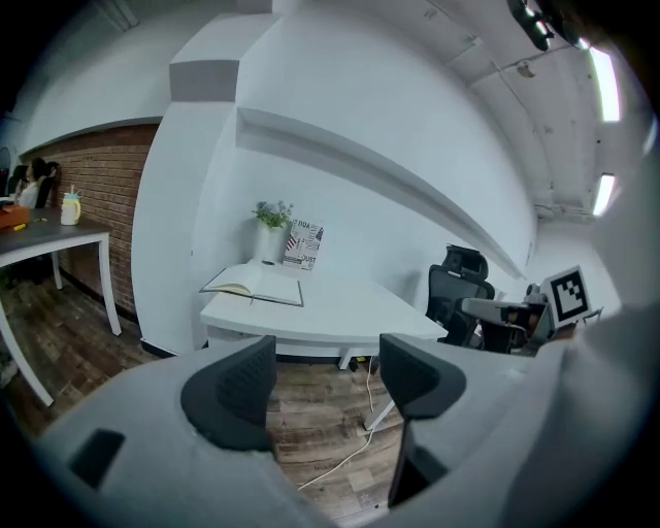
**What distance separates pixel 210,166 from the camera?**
52 centimeters.

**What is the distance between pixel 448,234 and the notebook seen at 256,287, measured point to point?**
149 centimeters.

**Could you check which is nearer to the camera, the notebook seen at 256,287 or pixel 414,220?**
The notebook seen at 256,287.

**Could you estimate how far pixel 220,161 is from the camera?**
58 centimeters.

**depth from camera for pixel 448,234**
117 centimeters.

